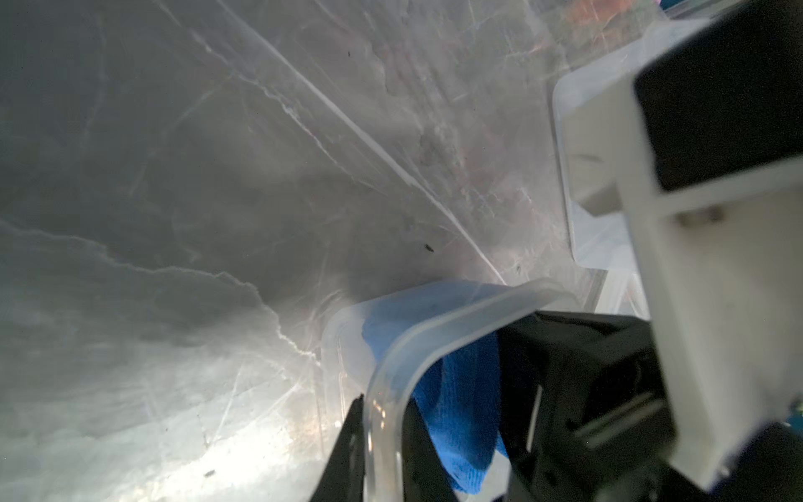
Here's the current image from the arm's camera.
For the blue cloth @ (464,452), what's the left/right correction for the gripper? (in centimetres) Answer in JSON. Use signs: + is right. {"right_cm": 3.2}
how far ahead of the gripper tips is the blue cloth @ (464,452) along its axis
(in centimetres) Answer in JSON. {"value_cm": 0.7}
